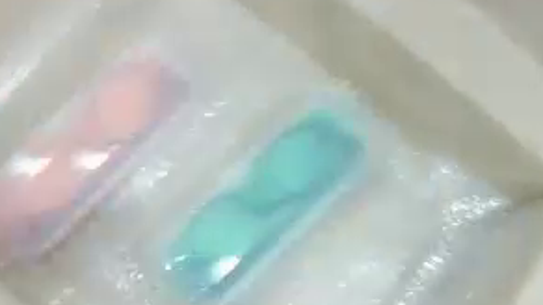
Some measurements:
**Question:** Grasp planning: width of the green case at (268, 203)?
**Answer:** 1.8 in

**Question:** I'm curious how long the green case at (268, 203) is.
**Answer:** 6.2 in

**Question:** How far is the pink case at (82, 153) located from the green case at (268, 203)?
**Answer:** 5.2 in

